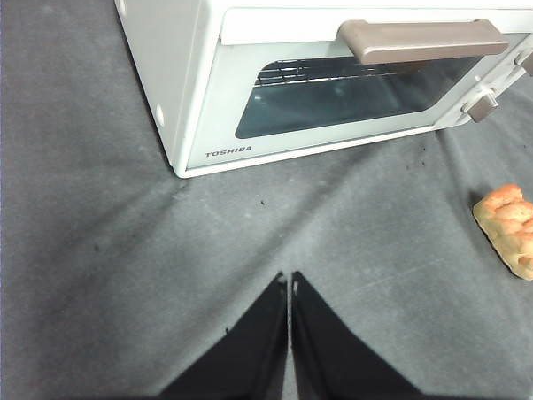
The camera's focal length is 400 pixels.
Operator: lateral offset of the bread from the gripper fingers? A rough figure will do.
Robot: To be in line with the bread, the fingertips should slide 23 centimeters right.
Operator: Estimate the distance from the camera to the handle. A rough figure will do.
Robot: The z-distance from the camera to the handle is 25 centimeters.
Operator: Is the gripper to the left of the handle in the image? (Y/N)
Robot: Y
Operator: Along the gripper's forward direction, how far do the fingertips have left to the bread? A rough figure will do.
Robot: The bread lies ahead of the gripper tips, along the gripper axis, by 29 centimeters.
